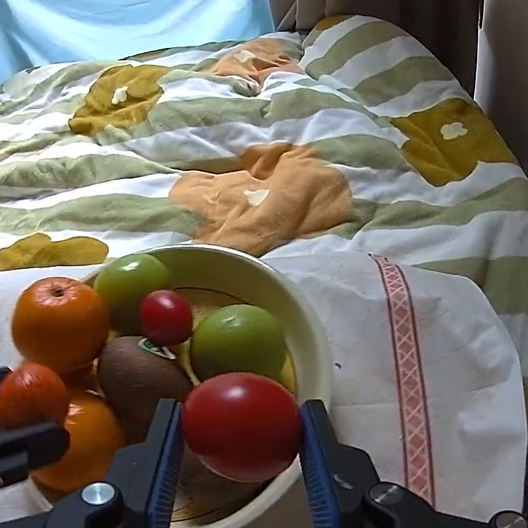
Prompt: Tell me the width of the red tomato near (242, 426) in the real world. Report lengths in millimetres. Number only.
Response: 31

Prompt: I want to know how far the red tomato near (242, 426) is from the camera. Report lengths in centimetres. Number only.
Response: 10.3

